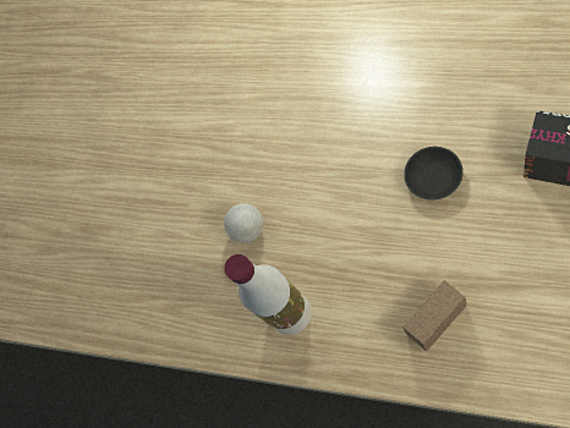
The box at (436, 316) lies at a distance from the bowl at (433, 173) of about two hundred twenty millimetres.
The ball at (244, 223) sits one thousand thirty-four millimetres from the camera.
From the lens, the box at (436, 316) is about nine hundred twenty-three millimetres away.
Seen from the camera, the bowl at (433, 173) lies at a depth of one thousand thirty-nine millimetres.
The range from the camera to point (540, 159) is nine hundred thirty-eight millimetres.
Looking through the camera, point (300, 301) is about nine hundred sixty-two millimetres away.
